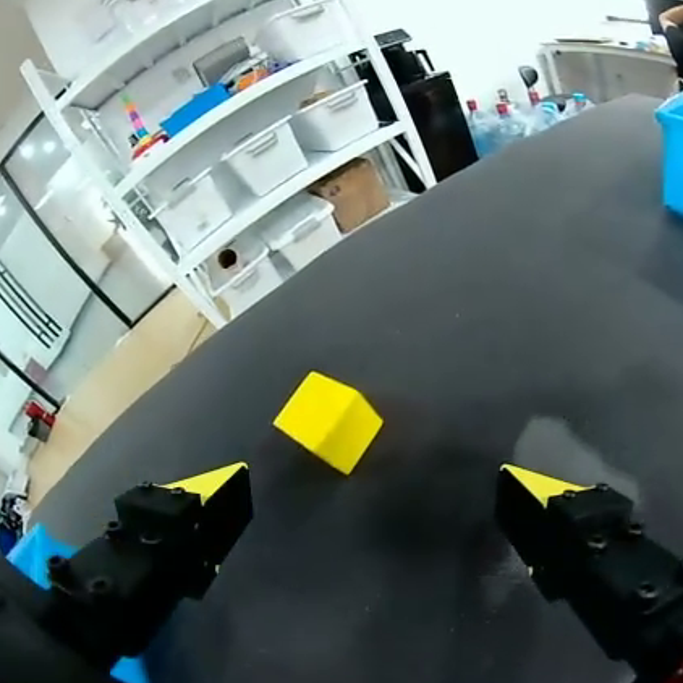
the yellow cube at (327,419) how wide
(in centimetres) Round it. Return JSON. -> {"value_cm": 4}
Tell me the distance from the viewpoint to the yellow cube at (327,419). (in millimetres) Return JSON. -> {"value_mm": 134}
